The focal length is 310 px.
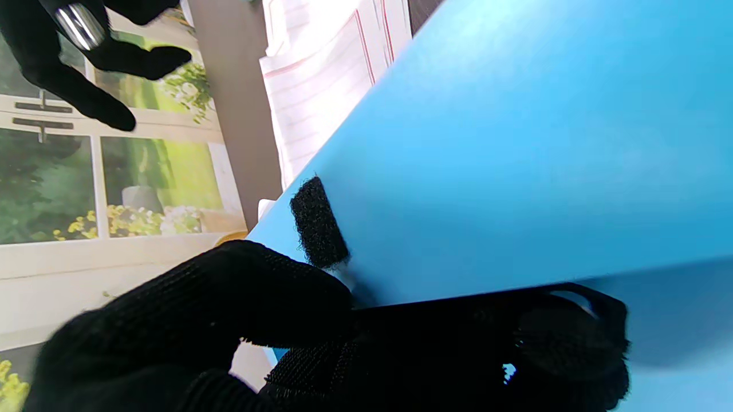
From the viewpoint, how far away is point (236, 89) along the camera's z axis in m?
0.512

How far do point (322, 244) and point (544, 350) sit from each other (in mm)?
64

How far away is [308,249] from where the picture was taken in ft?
0.346

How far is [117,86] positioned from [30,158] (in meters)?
0.218

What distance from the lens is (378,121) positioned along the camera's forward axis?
0.247ft

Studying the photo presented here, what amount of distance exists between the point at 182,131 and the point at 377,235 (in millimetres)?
647

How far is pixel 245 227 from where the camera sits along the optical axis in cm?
58.3

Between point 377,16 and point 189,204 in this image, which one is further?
point 189,204

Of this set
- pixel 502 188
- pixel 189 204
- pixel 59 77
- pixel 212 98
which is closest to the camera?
pixel 502 188

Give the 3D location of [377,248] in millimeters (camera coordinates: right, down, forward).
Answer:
(5, 8, 86)

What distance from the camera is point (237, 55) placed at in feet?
1.588

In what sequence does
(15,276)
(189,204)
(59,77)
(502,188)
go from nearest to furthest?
(502,188) < (59,77) < (15,276) < (189,204)

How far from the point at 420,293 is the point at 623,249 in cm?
4.3

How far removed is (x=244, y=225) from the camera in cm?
58.4

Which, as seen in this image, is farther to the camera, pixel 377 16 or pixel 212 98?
pixel 212 98

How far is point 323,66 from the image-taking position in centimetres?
27.3

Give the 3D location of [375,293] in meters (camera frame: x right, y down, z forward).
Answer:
(0.005, 0.022, 0.091)

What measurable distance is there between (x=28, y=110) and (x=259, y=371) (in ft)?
1.766

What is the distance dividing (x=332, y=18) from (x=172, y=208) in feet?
1.357

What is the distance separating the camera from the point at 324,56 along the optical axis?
0.271 m

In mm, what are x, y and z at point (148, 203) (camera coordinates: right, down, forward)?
(-333, -25, 496)

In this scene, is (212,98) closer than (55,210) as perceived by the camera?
No

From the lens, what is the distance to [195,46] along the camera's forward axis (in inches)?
27.79
